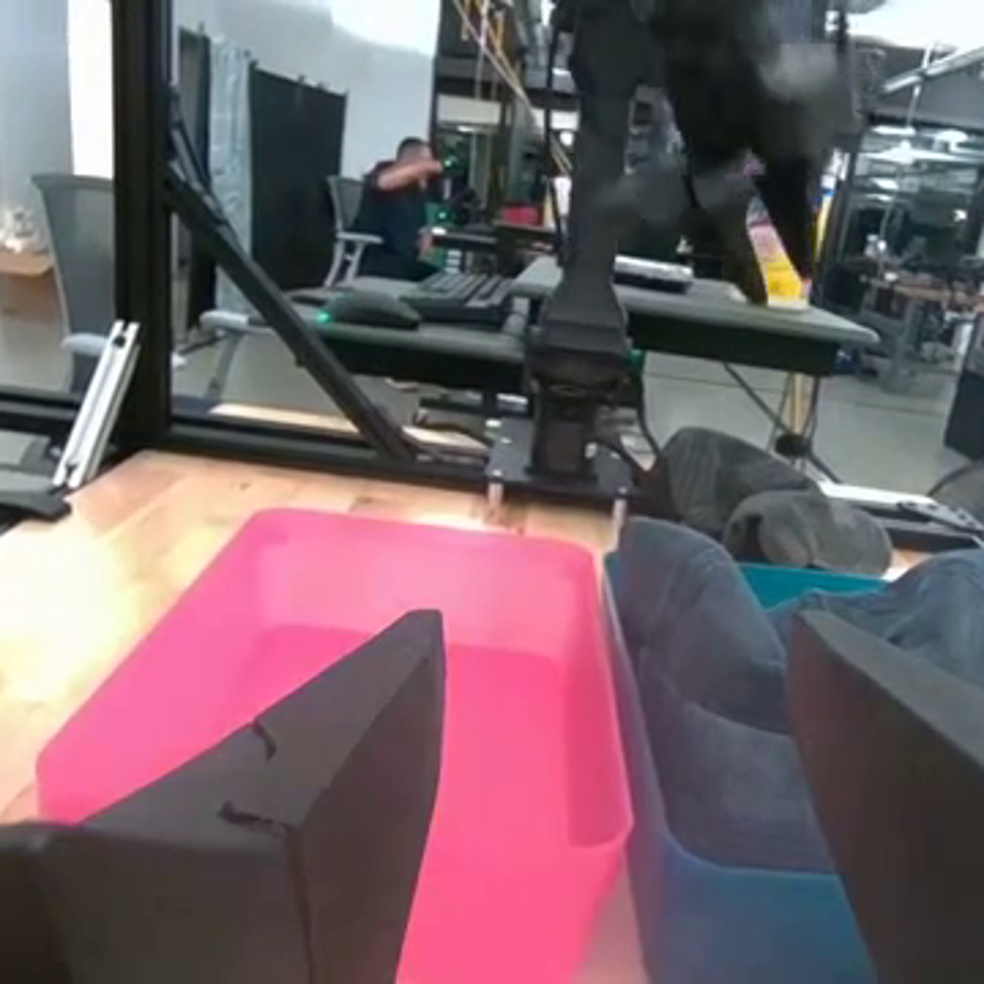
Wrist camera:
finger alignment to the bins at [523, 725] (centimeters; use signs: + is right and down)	-2, +21
